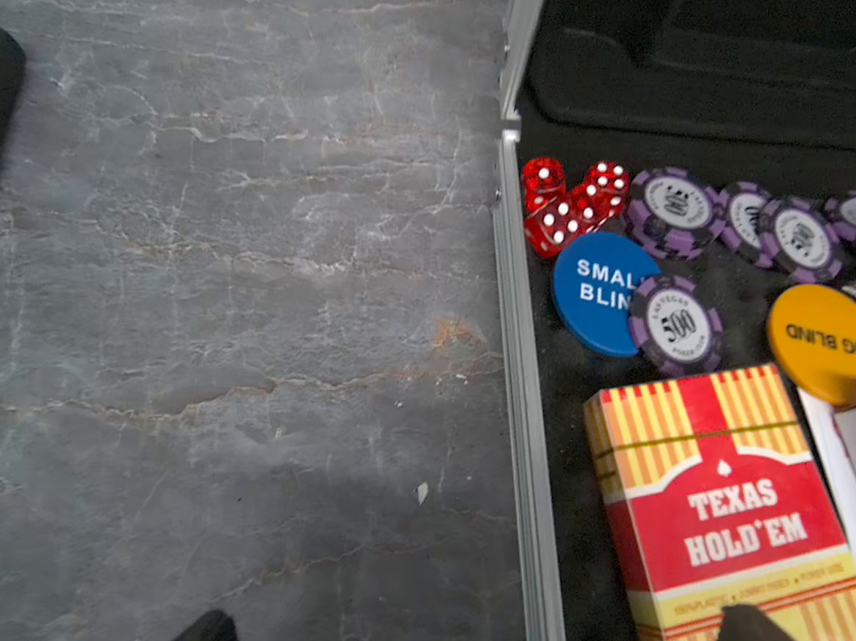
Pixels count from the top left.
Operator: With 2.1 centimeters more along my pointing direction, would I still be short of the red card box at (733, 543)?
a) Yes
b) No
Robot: a
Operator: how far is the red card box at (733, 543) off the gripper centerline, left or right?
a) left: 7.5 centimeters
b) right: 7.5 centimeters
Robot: b
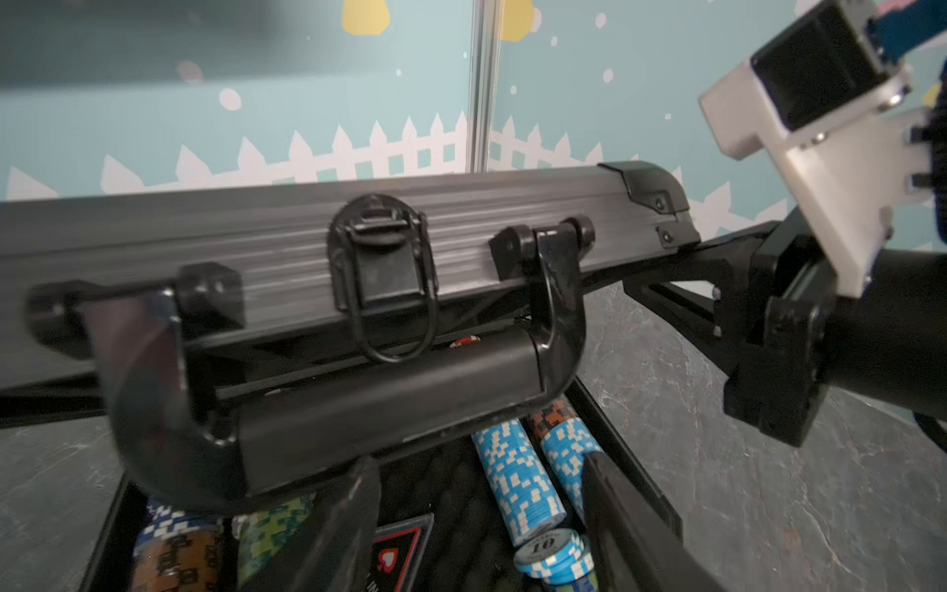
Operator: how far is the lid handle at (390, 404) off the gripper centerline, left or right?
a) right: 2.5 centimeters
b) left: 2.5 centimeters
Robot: b
